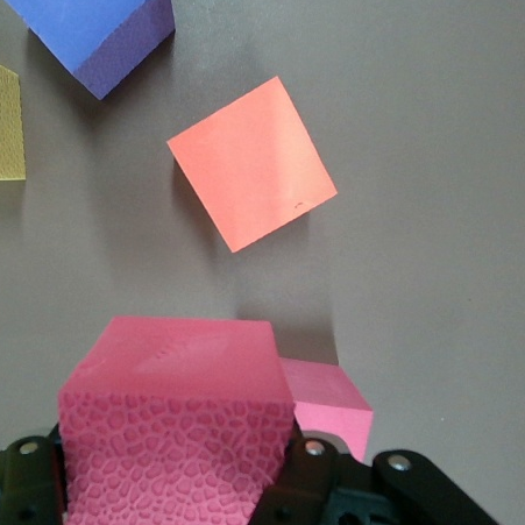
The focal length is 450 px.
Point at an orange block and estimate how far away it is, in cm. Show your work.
Position in the image: (250, 162)
Endpoints: (222, 109), (288, 222)
Span in the image = sqrt((288 - 222)^2 + (222 - 109)^2) = 131 px
Actual span: about 6.1 cm
Distance from the camera = focal length * actual span / span in the image = 450 * 6.1 / 131 = 21.0 cm
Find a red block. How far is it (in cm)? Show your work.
Position in the image: (176, 410)
Endpoints: (61, 421), (292, 421)
Span in the image = 292 - 61 = 231 px
Actual span: about 5.8 cm
Distance from the camera = focal length * actual span / span in the image = 450 * 5.8 / 231 = 11.3 cm
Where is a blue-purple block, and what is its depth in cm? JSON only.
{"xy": [100, 19], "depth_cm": 20.1}
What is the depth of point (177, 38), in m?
0.26
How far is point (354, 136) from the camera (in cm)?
27.0
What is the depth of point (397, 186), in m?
0.28
